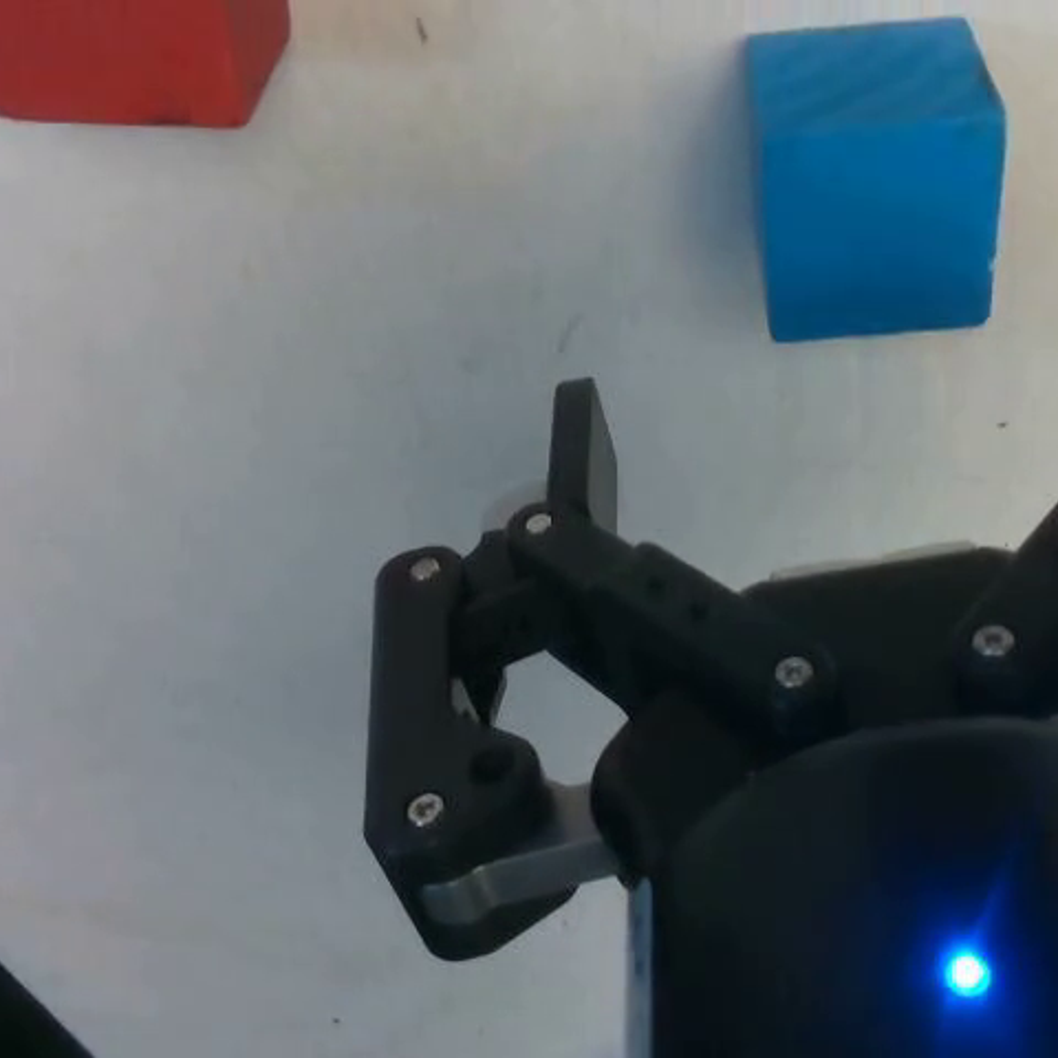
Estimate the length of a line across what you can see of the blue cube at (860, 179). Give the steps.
Physical size ≈ 4.8 cm
Edge pixels: (759, 188), (1001, 168)
Size in pixels = sqrt((1001 - 759)^2 + (188 - 168)^2) = 243 px
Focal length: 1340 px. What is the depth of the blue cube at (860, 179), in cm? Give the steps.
Depth = focal length * physical size / size in pixels = 1340 * 4.8 / 243 = 26.5 cm
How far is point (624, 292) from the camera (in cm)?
34.6
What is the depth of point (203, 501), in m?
0.40
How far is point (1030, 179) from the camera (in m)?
0.33
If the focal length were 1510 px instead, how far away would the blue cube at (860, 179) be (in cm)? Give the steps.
Depth = focal length * physical size / size in pixels = 1510 * 4.8 / 243 = 29.8 cm
